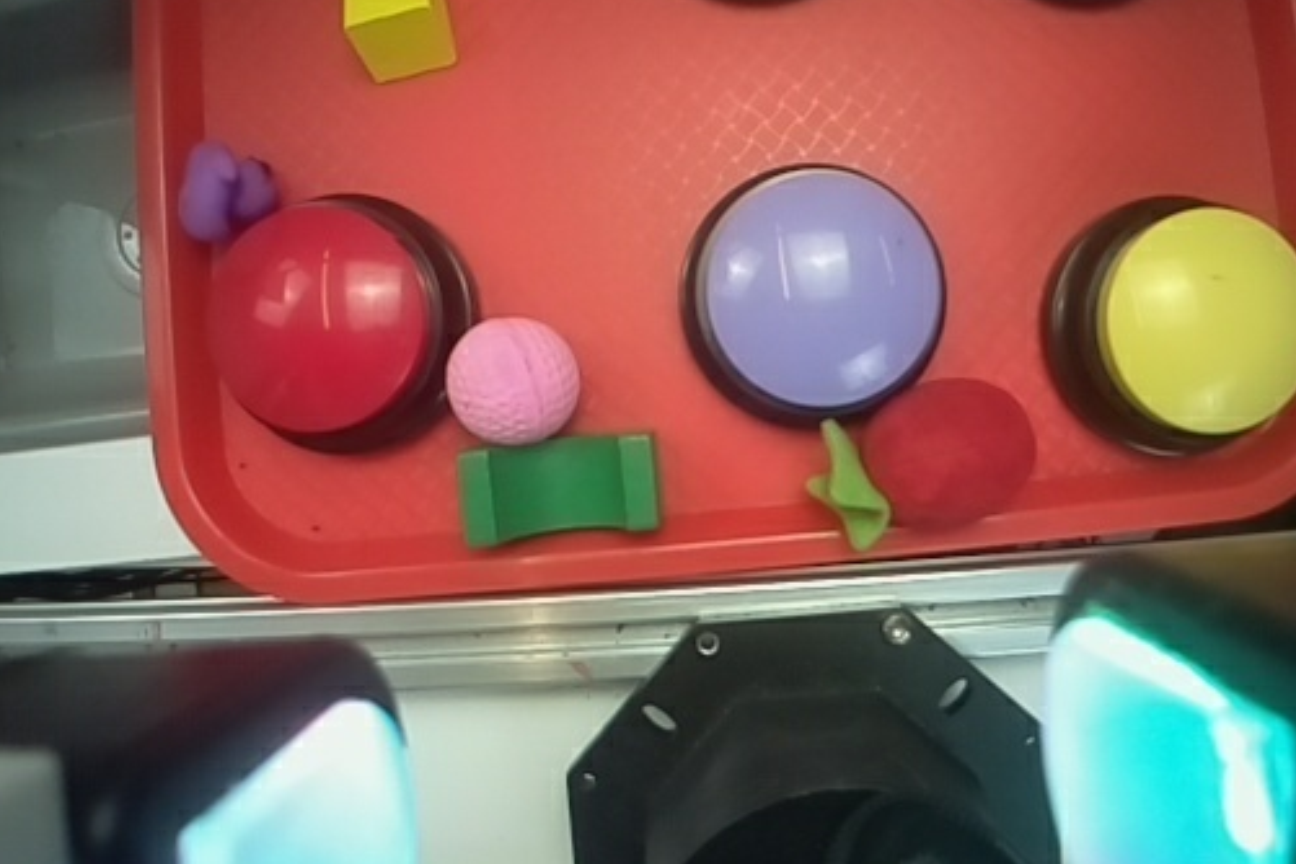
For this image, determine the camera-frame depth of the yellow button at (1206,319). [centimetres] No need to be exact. 29 centimetres
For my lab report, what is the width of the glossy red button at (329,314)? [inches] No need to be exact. 3 inches
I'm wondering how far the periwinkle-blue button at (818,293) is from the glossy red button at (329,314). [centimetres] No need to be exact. 17 centimetres
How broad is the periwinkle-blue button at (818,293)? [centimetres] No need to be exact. 9 centimetres
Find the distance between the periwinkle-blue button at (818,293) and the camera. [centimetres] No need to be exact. 29 centimetres
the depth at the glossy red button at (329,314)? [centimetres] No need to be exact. 29 centimetres
